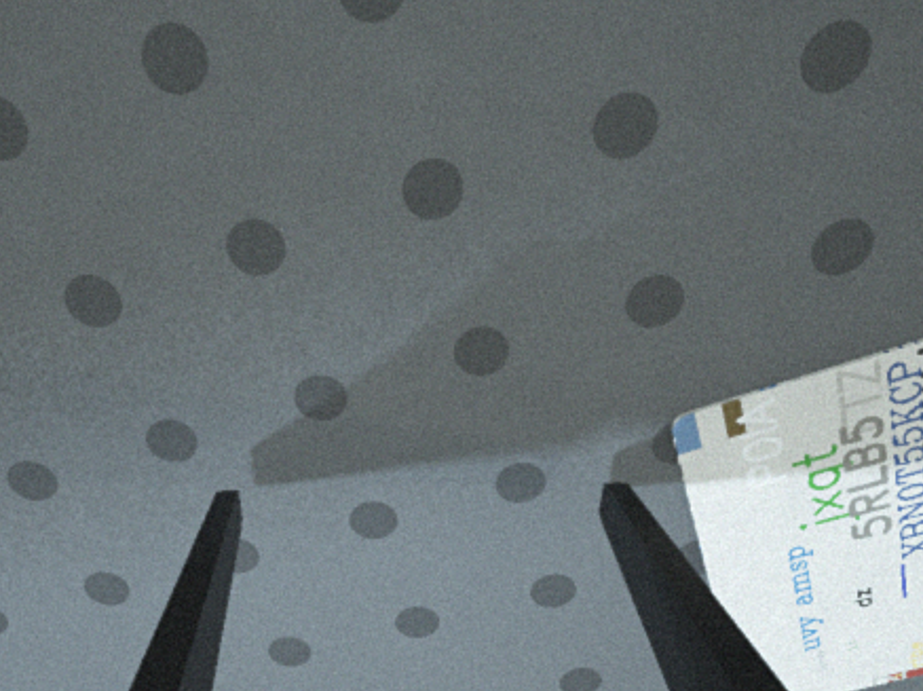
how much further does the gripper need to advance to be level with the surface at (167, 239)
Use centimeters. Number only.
0.8

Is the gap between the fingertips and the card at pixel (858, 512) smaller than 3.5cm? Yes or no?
no

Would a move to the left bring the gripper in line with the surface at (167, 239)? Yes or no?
yes

